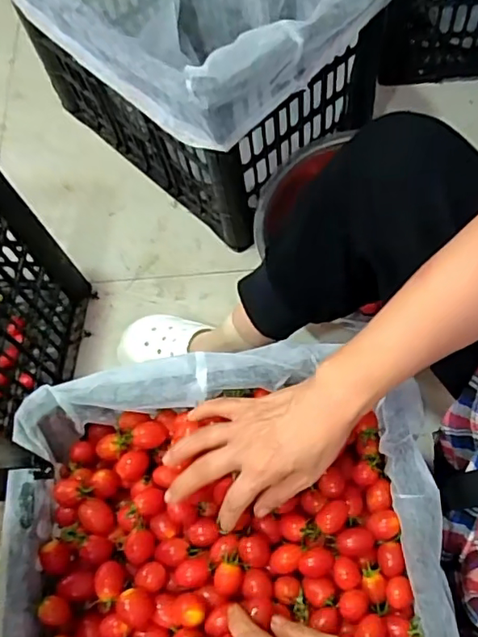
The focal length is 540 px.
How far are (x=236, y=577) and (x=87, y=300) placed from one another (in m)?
0.546

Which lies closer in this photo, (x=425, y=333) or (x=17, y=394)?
(x=425, y=333)

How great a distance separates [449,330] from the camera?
1.182ft

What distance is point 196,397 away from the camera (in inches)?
19.11

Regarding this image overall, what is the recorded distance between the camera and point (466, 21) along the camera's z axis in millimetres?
947

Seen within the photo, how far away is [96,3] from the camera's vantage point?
3.119ft

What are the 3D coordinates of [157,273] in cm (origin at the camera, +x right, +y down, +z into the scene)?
(-11.5, -5.9, 88.4)

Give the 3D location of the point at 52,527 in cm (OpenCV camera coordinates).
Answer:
(-15.7, 18.6, 47.8)

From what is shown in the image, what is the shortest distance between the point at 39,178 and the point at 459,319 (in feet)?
2.637

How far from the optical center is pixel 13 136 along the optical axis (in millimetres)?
1022

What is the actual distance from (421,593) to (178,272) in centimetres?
61.9

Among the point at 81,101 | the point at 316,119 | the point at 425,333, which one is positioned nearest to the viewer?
the point at 425,333

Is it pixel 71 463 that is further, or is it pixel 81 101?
pixel 81 101

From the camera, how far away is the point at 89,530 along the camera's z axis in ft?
1.548

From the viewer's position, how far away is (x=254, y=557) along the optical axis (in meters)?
0.433

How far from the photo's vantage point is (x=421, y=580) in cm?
38.4

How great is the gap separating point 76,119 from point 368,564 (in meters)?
0.888

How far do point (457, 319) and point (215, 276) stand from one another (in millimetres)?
550

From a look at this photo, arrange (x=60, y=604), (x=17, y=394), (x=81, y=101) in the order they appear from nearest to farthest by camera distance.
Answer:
(x=60, y=604)
(x=17, y=394)
(x=81, y=101)

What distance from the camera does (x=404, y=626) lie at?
382mm

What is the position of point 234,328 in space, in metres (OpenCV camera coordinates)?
(0.001, 0.018, 0.672)

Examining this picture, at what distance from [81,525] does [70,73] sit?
0.720m
